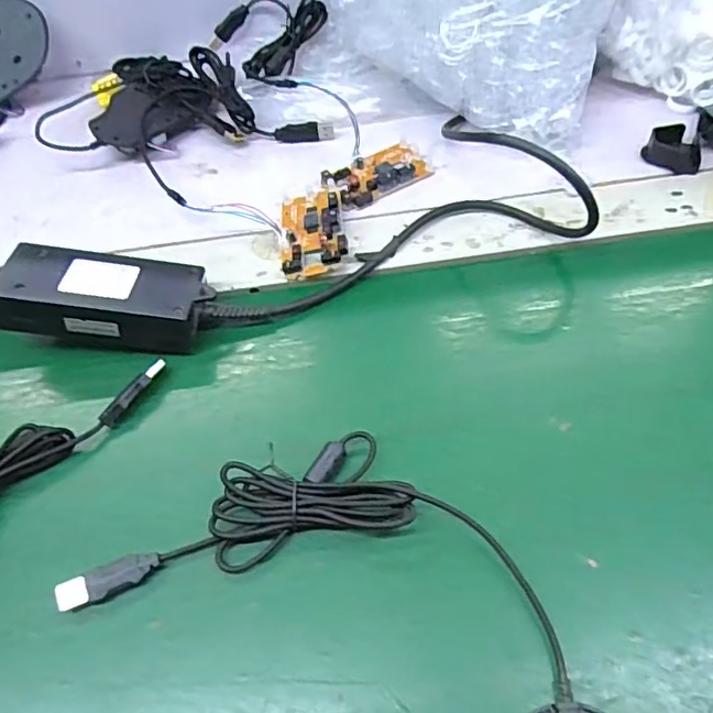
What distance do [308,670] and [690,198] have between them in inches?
15.37

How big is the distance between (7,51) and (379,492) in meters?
0.482

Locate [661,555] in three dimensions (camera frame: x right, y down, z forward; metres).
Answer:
(0.147, 0.095, 0.294)

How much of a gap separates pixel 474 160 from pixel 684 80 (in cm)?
17.9

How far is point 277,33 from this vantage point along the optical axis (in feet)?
1.779

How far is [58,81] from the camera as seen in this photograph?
0.557 metres

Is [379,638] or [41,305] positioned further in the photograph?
[41,305]

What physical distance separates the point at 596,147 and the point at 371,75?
19.5 cm

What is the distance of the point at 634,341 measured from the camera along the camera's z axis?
36.3 centimetres

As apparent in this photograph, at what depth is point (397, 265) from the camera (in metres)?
0.412

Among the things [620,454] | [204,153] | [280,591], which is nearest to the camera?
[280,591]

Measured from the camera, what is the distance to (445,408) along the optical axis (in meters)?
0.349

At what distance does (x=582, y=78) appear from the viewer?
43.8 cm

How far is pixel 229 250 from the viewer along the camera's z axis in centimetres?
43.0

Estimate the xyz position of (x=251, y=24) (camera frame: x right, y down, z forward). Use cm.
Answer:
(-9.3, -29.2, 54.0)

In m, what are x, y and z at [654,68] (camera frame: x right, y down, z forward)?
(0.234, -0.226, 0.482)

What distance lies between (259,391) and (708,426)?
0.250m

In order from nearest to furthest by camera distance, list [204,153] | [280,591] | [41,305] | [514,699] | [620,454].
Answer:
[514,699] < [280,591] < [620,454] < [41,305] < [204,153]

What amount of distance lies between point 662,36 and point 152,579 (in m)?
0.517

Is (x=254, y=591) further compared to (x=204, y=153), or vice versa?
(x=204, y=153)

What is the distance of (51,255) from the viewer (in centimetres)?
37.4

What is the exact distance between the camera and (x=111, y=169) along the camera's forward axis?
0.486 m

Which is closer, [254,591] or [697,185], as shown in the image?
[254,591]
